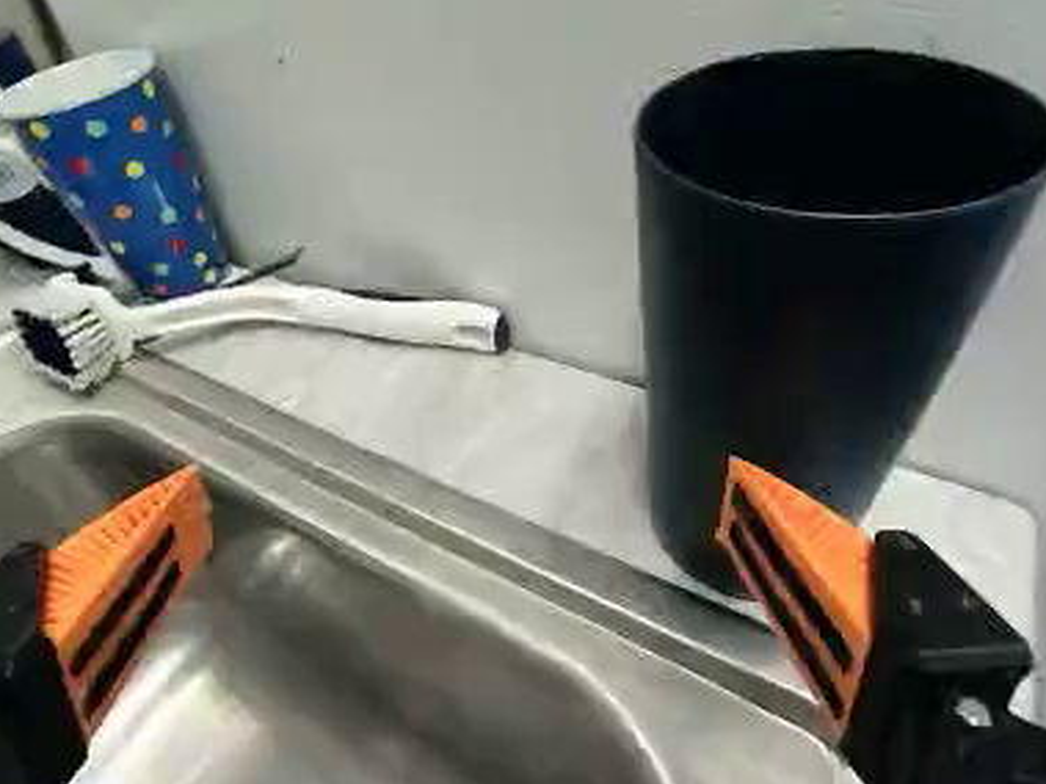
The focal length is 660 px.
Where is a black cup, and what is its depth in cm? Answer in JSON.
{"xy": [829, 294], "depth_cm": 13.6}
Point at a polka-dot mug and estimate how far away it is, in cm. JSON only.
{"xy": [92, 125], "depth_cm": 34.7}
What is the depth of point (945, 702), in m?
0.11
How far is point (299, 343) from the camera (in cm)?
38.6
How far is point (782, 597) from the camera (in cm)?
14.8
